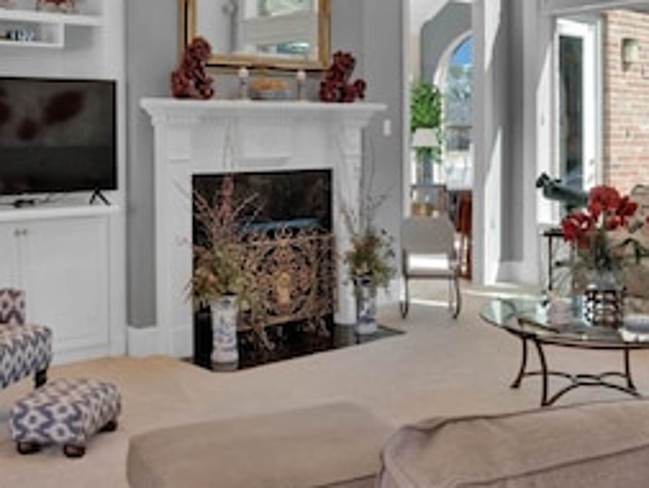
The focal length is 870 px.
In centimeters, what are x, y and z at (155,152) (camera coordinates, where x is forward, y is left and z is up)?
(517, 102, 56)

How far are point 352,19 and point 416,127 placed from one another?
2175 millimetres

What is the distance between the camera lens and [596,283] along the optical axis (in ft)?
13.1

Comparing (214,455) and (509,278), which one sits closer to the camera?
(214,455)

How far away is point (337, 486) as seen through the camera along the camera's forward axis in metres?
2.14

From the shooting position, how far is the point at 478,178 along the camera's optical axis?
753 cm

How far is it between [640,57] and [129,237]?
175 inches

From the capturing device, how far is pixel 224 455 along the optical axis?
7.36 ft

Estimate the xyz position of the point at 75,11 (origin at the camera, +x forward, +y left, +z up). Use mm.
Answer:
(4952, 1472, 1373)

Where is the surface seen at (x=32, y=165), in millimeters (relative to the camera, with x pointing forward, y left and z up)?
(4683, 1605, 434)

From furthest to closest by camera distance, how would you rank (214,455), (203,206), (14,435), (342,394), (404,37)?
(404,37) → (203,206) → (342,394) → (14,435) → (214,455)

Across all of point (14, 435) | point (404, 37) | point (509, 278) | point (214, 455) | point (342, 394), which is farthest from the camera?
point (509, 278)

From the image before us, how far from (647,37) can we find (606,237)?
144 inches

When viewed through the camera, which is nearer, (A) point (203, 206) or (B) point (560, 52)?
(A) point (203, 206)

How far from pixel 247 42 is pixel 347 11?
95 centimetres

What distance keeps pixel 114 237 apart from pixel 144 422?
4.72 feet

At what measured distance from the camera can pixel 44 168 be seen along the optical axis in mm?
4737

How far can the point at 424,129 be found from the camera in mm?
8040

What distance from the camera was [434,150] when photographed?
818cm

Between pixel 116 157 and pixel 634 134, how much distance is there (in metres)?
4.36

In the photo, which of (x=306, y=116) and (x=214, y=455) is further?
(x=306, y=116)

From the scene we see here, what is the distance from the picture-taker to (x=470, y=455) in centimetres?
108

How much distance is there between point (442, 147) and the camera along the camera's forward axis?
837 centimetres
